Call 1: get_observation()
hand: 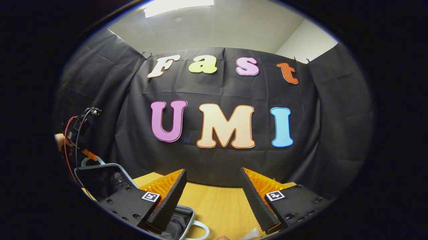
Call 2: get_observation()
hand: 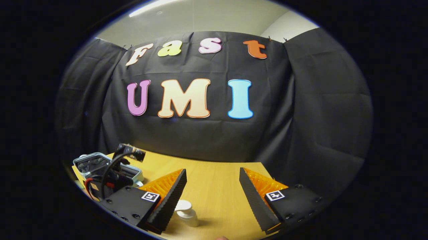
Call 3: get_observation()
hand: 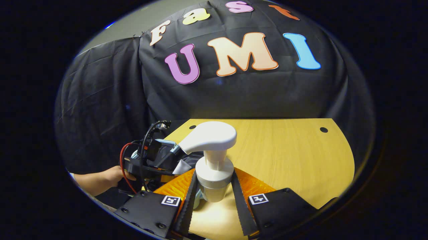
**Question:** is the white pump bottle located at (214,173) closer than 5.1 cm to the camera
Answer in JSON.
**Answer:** {"result": false}

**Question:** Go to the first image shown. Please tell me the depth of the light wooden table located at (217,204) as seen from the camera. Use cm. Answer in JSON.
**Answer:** {"result_cm": 45}

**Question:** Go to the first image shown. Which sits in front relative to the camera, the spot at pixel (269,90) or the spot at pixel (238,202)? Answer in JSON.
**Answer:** {"result": "spot at pixel (238,202)"}

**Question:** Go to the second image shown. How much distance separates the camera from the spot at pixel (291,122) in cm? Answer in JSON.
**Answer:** {"result_cm": 78}

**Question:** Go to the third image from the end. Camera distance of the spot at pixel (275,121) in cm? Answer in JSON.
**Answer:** {"result_cm": 71}

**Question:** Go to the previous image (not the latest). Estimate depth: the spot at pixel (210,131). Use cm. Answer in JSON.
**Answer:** {"result_cm": 77}

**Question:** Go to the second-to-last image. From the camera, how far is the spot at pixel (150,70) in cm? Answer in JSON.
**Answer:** {"result_cm": 74}

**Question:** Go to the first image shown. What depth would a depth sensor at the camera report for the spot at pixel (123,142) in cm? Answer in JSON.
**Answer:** {"result_cm": 69}

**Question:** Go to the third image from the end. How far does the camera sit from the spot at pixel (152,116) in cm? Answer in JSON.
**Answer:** {"result_cm": 74}

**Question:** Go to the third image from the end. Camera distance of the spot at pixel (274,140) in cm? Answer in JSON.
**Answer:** {"result_cm": 68}

